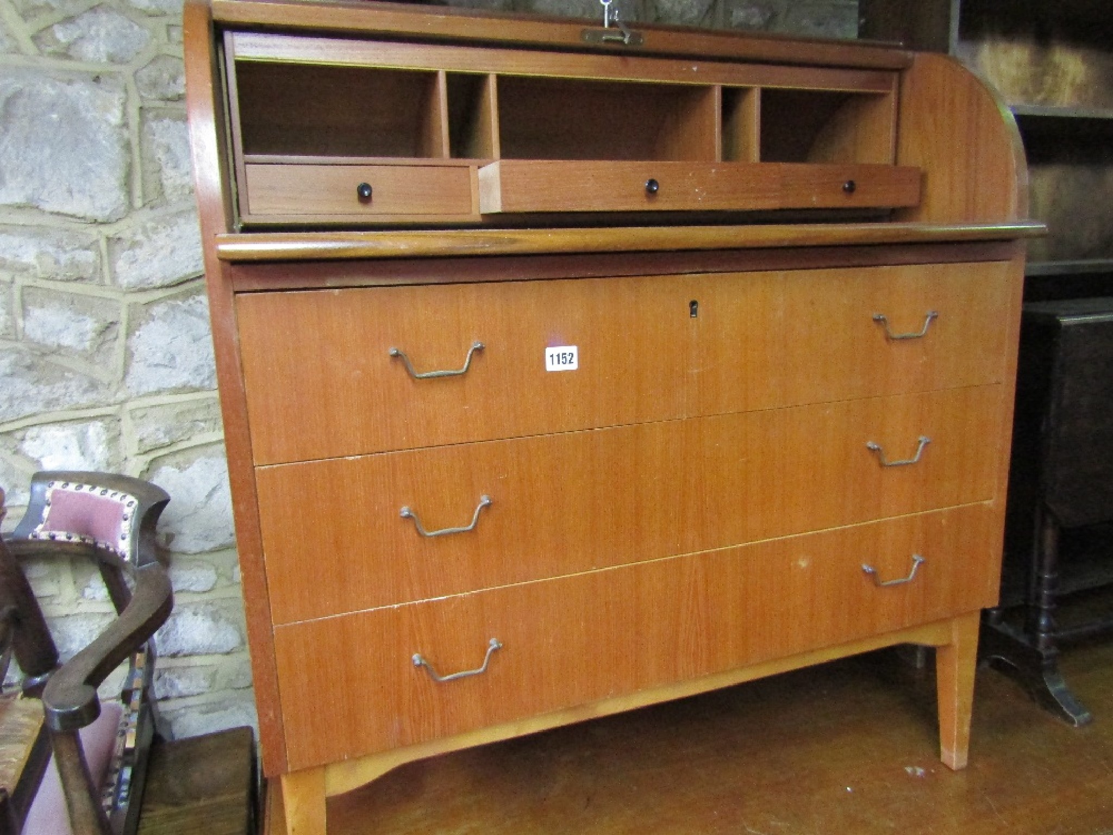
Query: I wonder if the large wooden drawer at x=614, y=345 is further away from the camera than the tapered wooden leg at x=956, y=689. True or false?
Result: false
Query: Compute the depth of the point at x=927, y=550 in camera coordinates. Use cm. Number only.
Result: 118.3
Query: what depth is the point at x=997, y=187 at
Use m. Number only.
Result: 1.166
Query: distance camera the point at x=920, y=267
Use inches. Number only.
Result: 43.6
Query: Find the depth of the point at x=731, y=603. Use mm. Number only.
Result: 1109
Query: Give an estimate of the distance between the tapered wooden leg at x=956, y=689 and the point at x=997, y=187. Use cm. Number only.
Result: 64.3
